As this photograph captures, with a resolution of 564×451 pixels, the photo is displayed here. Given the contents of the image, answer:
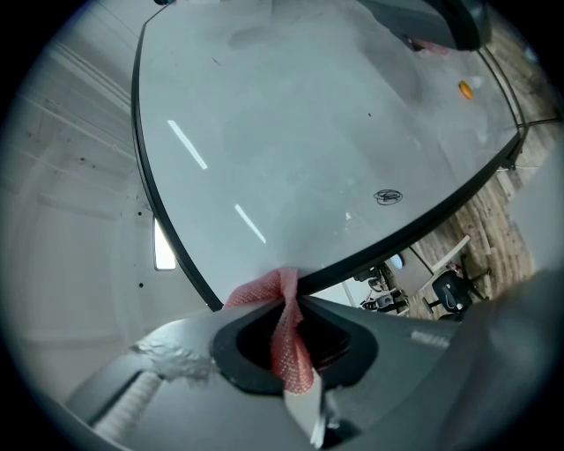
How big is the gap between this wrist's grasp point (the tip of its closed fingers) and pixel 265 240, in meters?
0.052

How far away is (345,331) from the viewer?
0.053 m

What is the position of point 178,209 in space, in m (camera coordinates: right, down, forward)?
(-0.115, -0.023, 0.120)

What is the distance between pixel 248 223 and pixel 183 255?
0.079 m

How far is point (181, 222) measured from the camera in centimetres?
11.1

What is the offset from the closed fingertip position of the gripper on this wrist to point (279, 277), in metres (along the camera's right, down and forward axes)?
(-0.013, -0.009, 0.007)

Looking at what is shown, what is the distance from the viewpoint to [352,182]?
0.106 metres

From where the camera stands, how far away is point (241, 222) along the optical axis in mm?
120

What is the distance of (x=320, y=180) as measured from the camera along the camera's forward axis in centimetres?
10.8

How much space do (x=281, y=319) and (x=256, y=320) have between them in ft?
0.095

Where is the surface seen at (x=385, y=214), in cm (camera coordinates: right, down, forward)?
(9.6, -1.5, 10.8)

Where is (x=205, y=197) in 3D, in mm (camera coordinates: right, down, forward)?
(-79, -32, 118)

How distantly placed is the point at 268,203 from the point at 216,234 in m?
0.062

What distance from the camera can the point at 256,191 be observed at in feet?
0.374

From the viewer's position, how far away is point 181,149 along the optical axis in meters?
0.111

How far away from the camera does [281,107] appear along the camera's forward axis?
0.324 feet

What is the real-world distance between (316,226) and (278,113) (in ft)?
0.372

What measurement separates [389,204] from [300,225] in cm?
8.1

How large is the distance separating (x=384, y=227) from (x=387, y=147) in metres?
0.079

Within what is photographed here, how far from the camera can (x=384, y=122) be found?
0.300 feet

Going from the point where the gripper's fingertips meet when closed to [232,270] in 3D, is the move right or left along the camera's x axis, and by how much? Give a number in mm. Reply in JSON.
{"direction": "left", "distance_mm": 63}
